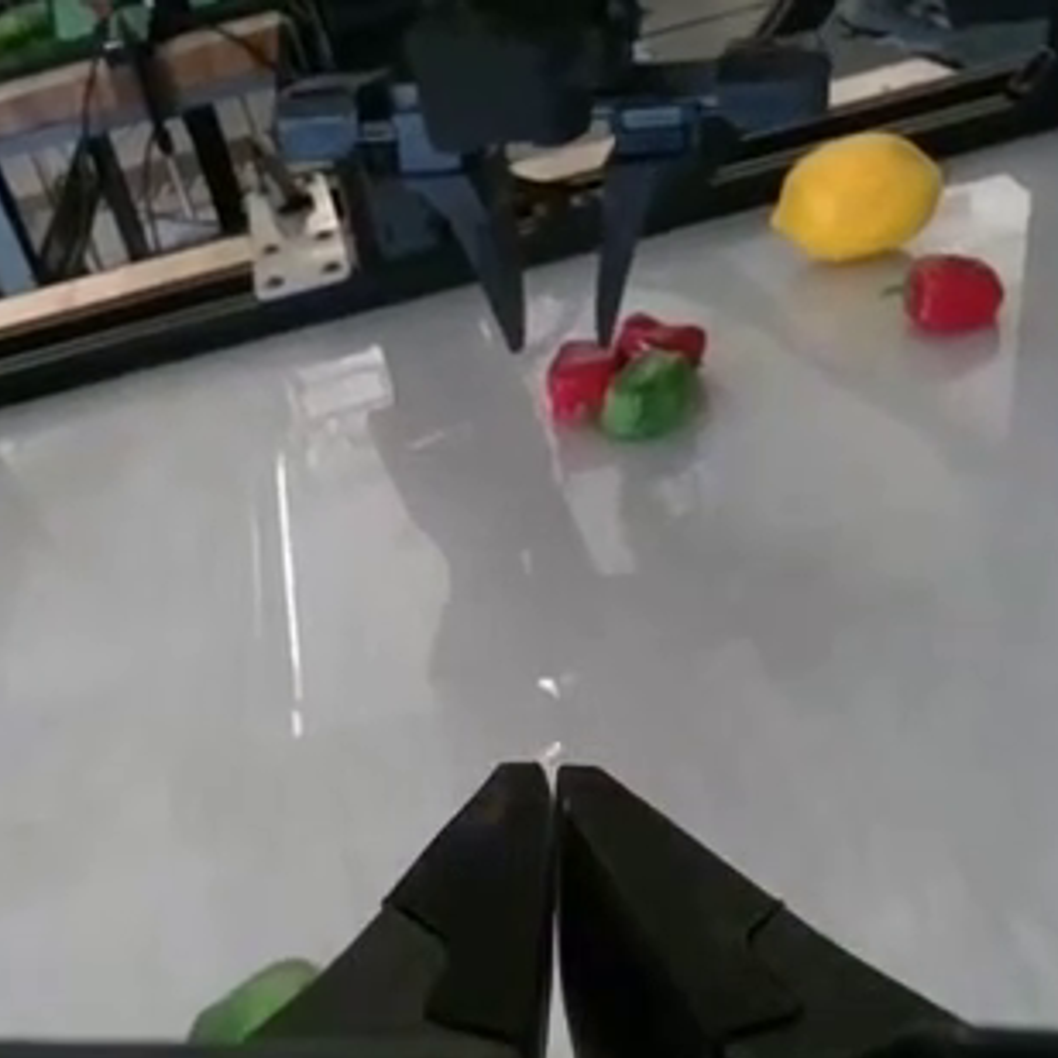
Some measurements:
Could you tell me whether the yellow lemon at (857, 194) would fit into a gap 5.2 inches wide?
Answer: yes
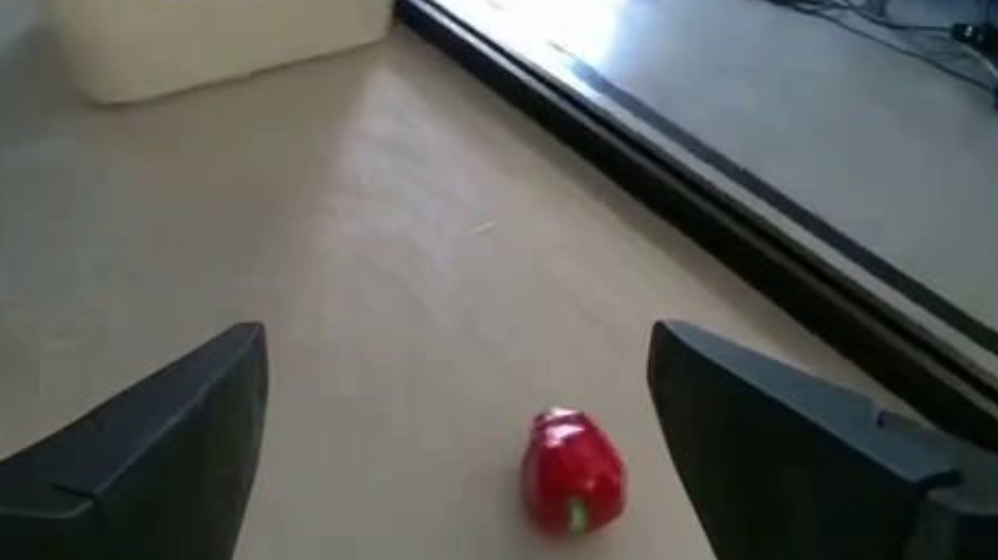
Could you tell me whether the red pepper at (574, 471) would fit into a gap 2 inches wide?
Answer: yes
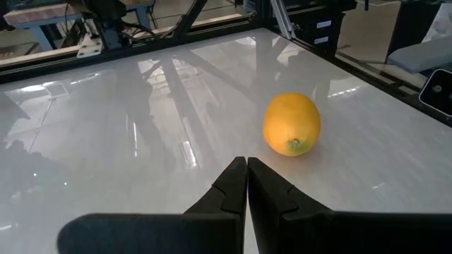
Could you tell me whether the yellow fruit at (292, 116) would fit into a gap 0.93 inches wide?
Answer: no
